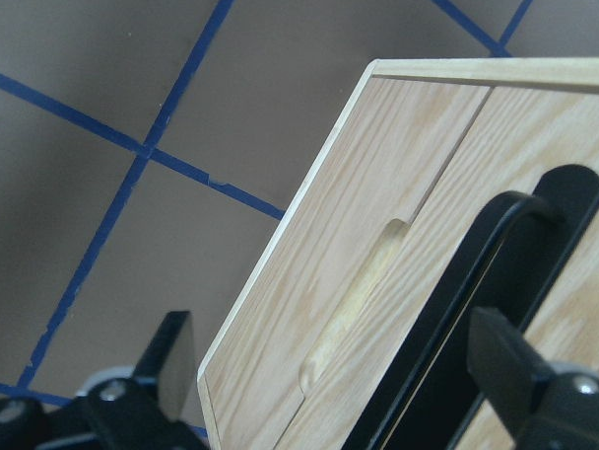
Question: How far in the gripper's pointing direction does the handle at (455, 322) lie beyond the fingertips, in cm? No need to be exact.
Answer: about 2 cm

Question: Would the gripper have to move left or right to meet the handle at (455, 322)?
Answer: right

